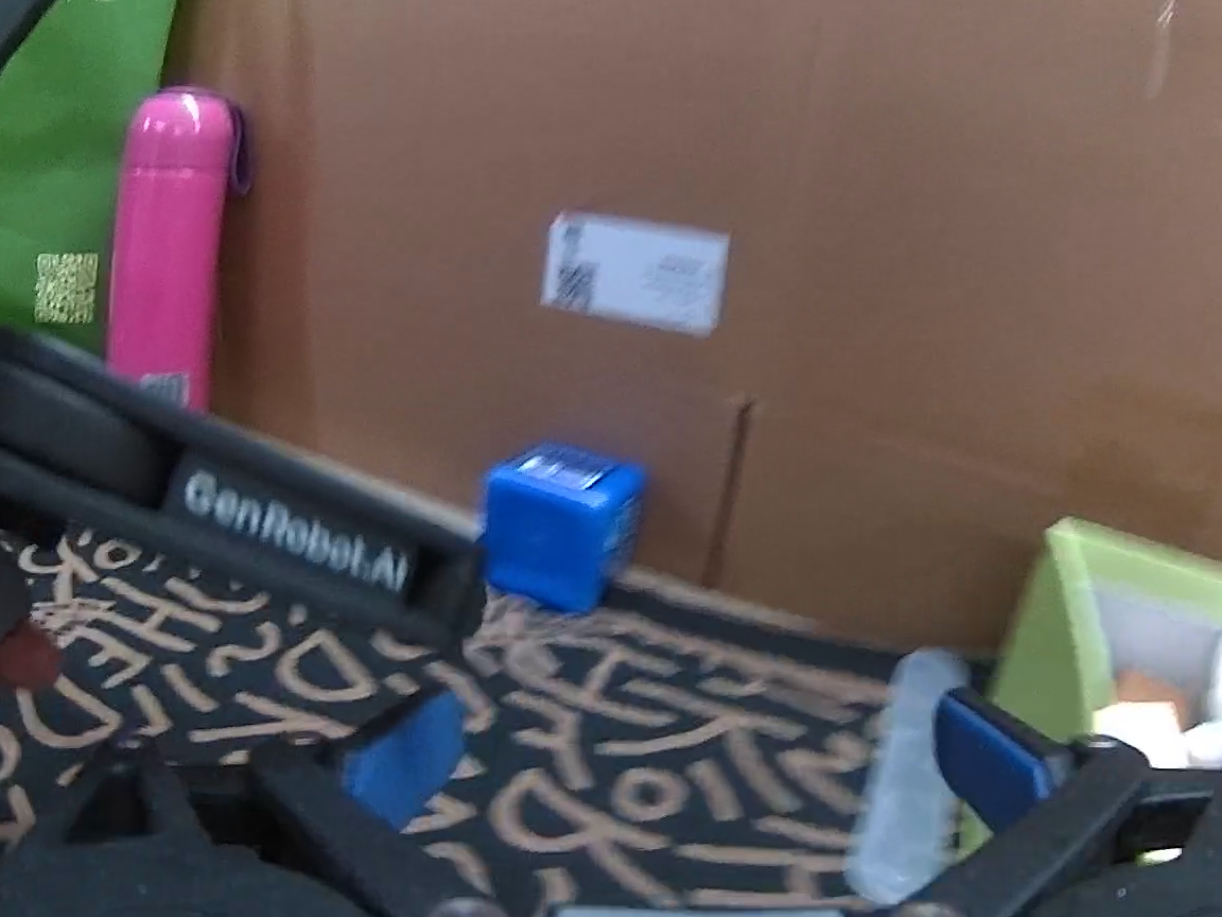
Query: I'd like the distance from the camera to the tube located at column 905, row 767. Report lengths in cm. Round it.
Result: It's 27cm away.
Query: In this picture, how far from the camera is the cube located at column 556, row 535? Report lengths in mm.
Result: I'd estimate 316mm.
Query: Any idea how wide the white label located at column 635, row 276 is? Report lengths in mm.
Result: About 46mm across.
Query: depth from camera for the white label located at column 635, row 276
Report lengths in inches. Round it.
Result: Close to 13in.
